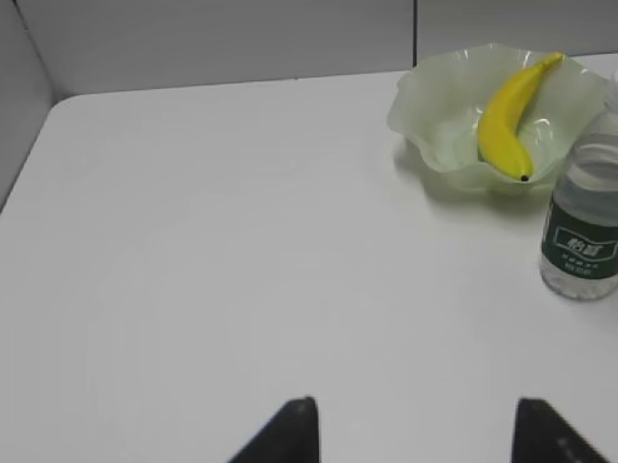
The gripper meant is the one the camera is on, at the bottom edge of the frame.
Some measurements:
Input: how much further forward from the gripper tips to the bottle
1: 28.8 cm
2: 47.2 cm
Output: 1
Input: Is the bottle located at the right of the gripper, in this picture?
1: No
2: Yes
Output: 2
